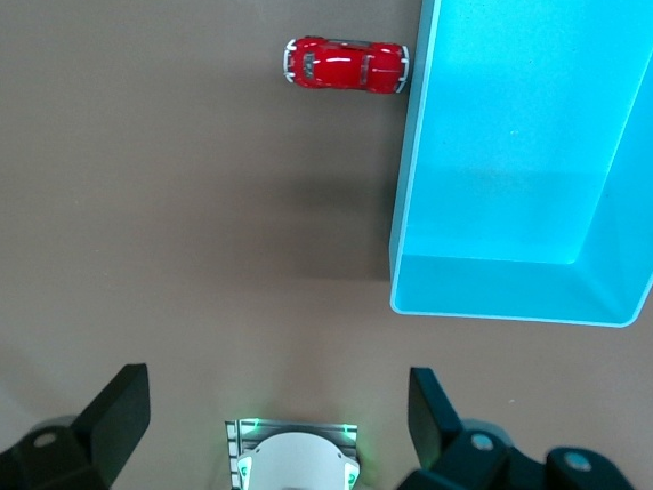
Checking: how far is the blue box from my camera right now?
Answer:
~45.0 centimetres
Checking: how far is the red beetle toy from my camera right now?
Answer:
~39.5 centimetres
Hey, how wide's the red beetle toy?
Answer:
~4.3 centimetres
